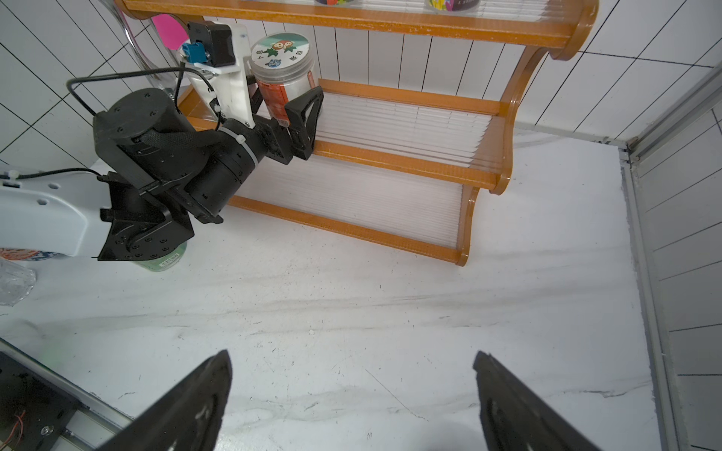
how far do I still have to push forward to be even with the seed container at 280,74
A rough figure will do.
28 cm
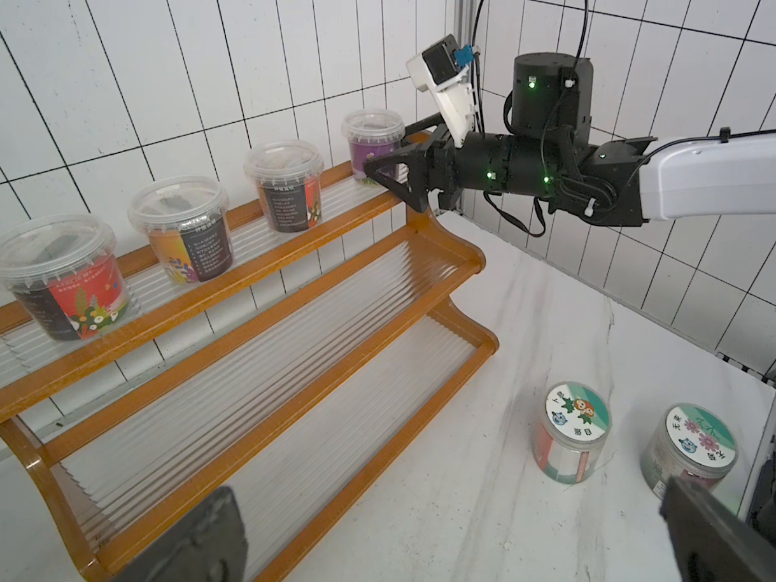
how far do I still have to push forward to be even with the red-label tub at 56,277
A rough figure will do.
18 cm
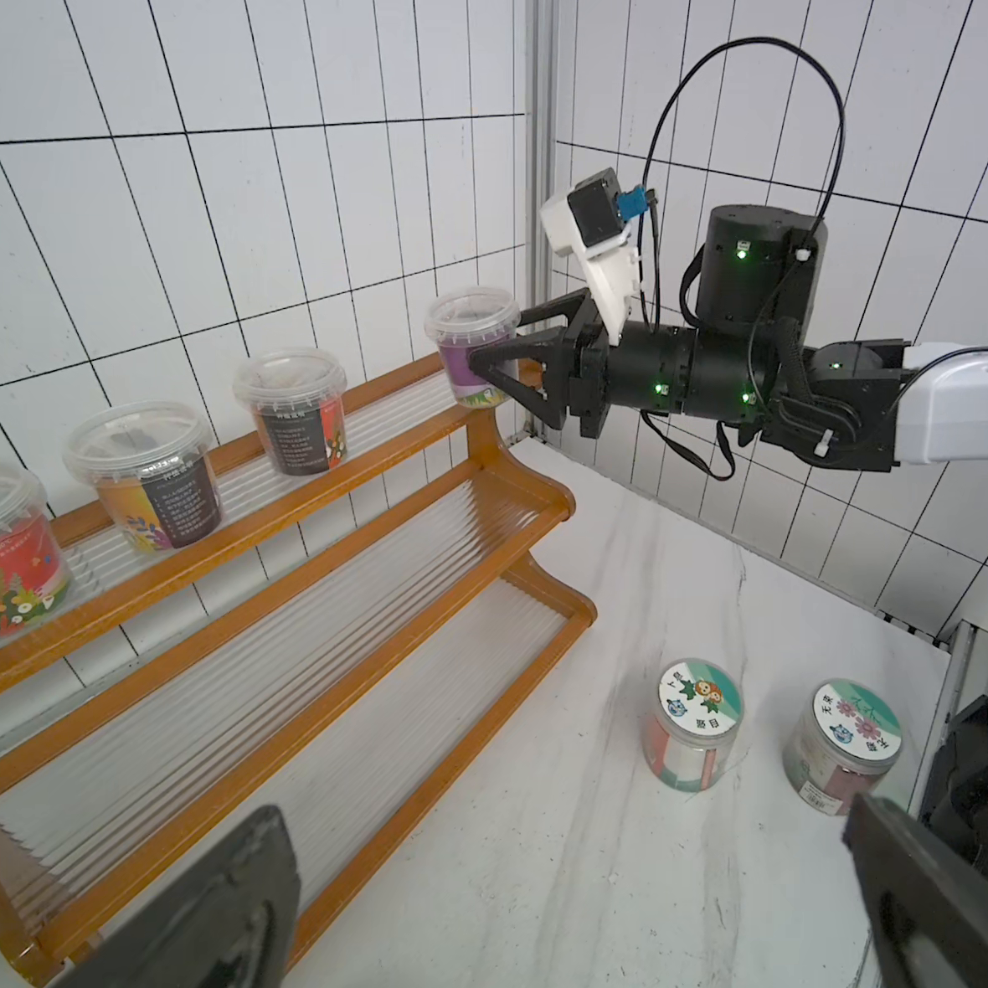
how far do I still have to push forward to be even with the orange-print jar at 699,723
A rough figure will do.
30 cm
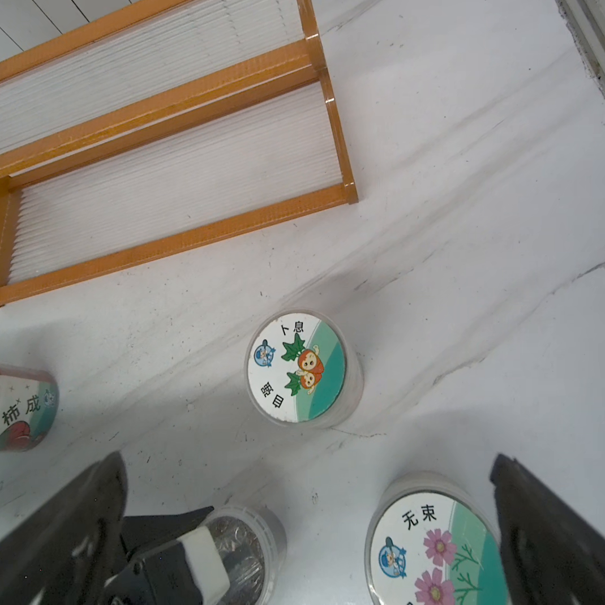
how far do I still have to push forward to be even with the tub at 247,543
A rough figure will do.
10 cm
